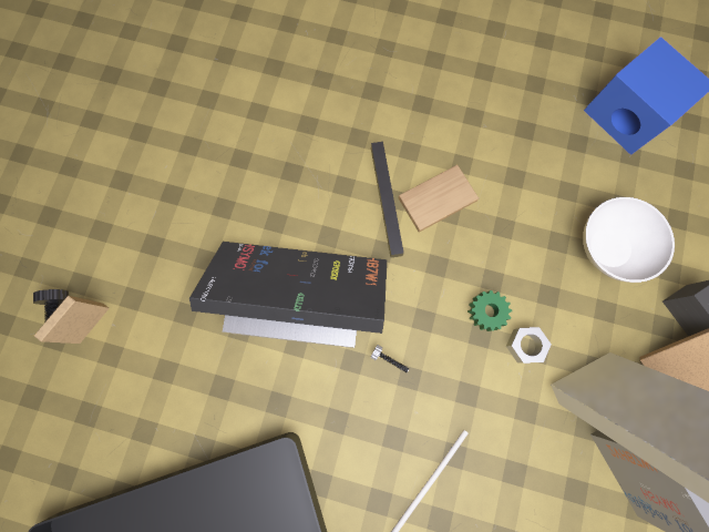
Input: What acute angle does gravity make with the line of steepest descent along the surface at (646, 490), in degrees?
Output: Roughly 0°.
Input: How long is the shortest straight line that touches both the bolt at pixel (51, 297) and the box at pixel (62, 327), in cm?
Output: Roughly 1.3 cm.
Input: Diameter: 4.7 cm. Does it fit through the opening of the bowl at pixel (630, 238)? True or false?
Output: True.
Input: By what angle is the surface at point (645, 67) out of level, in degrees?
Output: Roughly 0°.
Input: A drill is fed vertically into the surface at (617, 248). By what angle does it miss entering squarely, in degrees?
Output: Roughly 0°.
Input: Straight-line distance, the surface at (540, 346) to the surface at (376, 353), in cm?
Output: Roughly 15.6 cm.
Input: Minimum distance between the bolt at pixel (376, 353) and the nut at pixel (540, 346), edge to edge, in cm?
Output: Roughly 9.7 cm.
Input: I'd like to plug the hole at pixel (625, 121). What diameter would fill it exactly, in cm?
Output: Roughly 3.1 cm.
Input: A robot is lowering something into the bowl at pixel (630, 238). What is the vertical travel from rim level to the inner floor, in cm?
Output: Roughly 3.2 cm.
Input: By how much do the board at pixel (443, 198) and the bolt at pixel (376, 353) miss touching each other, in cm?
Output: Roughly 12.1 cm.
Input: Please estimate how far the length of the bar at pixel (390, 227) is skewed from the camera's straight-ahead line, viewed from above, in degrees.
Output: Roughly 9°.
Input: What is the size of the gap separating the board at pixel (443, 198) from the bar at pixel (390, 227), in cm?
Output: Roughly 0.6 cm.
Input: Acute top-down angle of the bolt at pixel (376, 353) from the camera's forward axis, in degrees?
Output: Roughly 60°.
